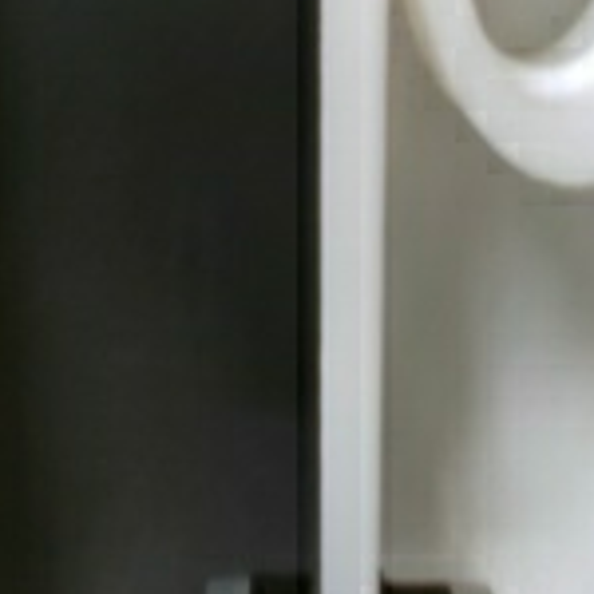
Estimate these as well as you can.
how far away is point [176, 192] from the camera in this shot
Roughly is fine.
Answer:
The camera is 113 millimeters from point [176, 192].
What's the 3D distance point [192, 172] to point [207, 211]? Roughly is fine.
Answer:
It comes to 5 millimeters.
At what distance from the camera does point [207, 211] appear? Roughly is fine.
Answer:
I'd estimate 113 millimeters.
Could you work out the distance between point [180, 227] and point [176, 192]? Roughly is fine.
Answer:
They're about 4 millimeters apart.
